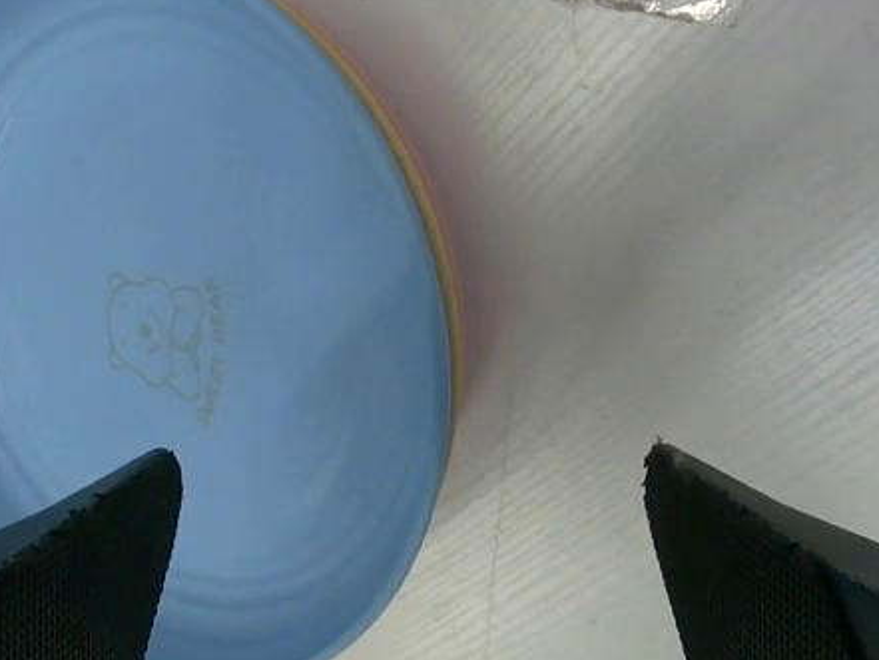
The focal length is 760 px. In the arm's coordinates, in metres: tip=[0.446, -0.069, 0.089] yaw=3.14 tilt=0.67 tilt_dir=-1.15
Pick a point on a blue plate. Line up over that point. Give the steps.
Blue plate: pixel (140, 220)
Going straight down, the gripper lands at: (440, 408)
Gap right in the image ≈ -0.091 m
Gap up in the image ≈ 0.039 m
Image right, in the arm's axes = (cos(yaw), sin(yaw)) = (cos(3.14), sin(3.14)) = (-1.000, 0.002)
Image up, in the arm's axes = (-sin(yaw), cos(yaw)) = (-0.002, -1.000)
Move = gap right × image right + gap up × image up = -0.091 × (-1.000, 0.002) + 0.039 × (-0.002, -1.000) = (0.091, -0.039) m
Target = tip + move = (0.446, -0.069) + (0.091, -0.039) = (0.537, -0.108) m
Distance to move = √(0.091² + (-0.039)²) = 0.099 m
Lined up before moving (within 0.02 m)? 0.099 ≥ 0.02, so no
